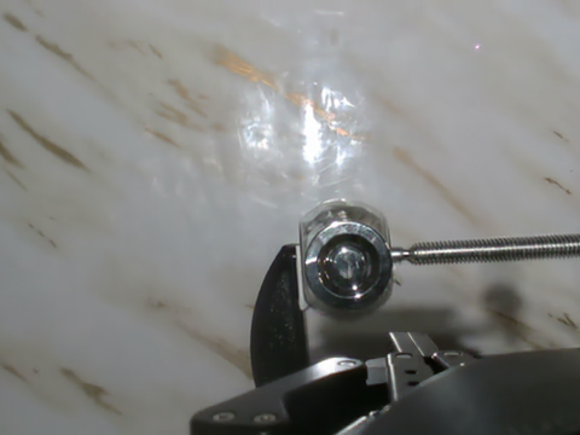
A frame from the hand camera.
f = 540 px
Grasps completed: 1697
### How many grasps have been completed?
1697 grasps have been completed.

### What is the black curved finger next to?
The shiny round metal object

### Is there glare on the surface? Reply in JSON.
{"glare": true}

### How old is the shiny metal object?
The photo can't show how old it is.

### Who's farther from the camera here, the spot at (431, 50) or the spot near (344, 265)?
spot at (431, 50)

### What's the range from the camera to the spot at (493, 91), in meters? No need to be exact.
0.40

